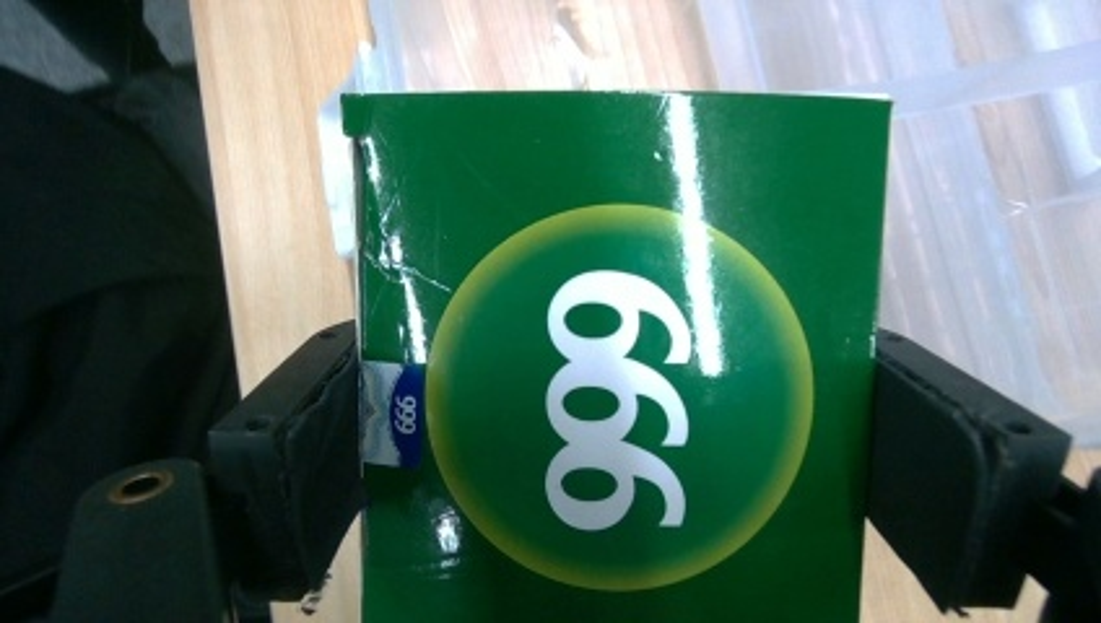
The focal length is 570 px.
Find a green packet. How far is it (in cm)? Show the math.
Location: (616, 260)
Opposite edges: (362, 358), (871, 358)
Span in pixels = 871 − 362 = 509 px
Physical span ≈ 7.3 cm
Distance = focal length × physical span ÷ span in pixels = 570 × 7.3 ÷ 509 = 8.2 cm
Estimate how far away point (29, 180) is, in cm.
29.0
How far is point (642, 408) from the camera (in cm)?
8.0
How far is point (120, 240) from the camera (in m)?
0.31
